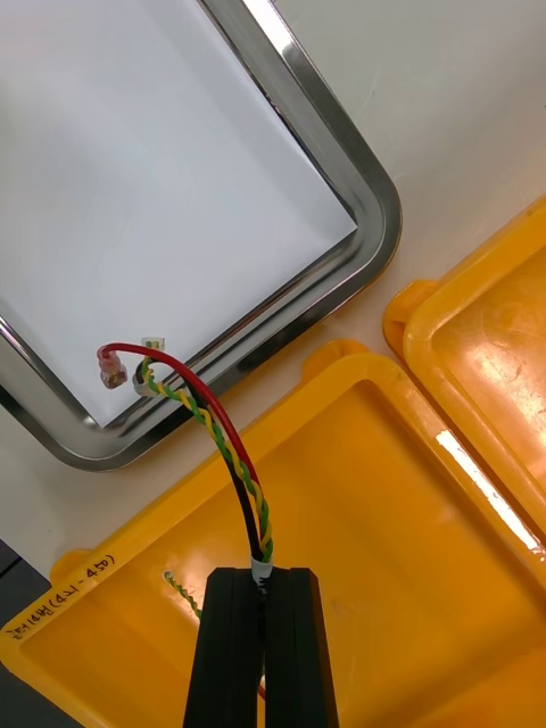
- Looking at this photo, what's the depth of pixel (182, 46)?
1: 24 centimetres
2: 16 centimetres
- 1: 24 centimetres
- Tell me: pixel (289, 367) or pixel (316, 298), which is nearer the camera?
1: pixel (289, 367)
2: pixel (316, 298)
- 2: pixel (316, 298)
- Can you tell how far pixel (57, 319) is from the camera?
1: 16 centimetres
2: 9 centimetres
3: 5 centimetres
4: 28 centimetres
- 4: 28 centimetres
- I want to know how far pixel (228, 199) is from the camera.
1: 17 centimetres
2: 41 centimetres
3: 27 centimetres
- 3: 27 centimetres
- Judge whether pixel (200, 94) lies more than 50 centimetres away from the camera.
1: Yes
2: No
- 2: No
- For this image, determine the depth of pixel (407, 166).
1: 27 centimetres
2: 55 centimetres
- 1: 27 centimetres
